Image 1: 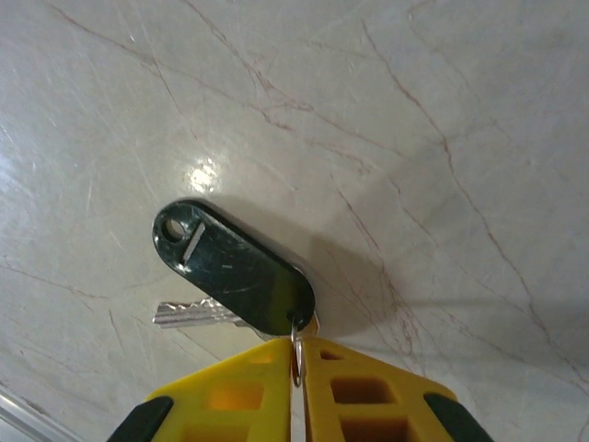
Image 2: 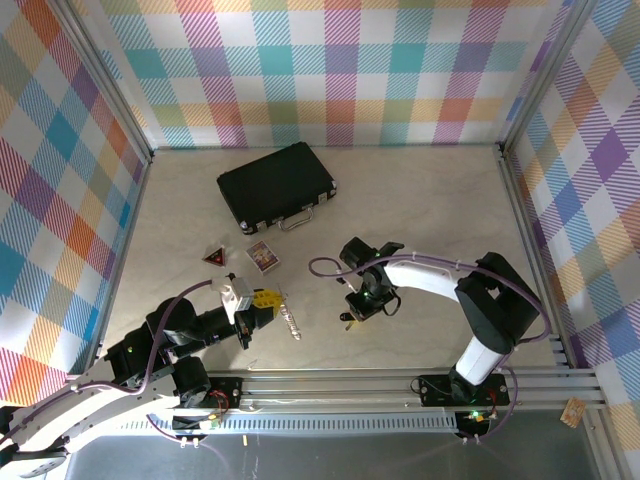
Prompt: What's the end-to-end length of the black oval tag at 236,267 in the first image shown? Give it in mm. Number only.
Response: 49

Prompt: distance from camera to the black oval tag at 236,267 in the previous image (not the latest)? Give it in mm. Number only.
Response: 94

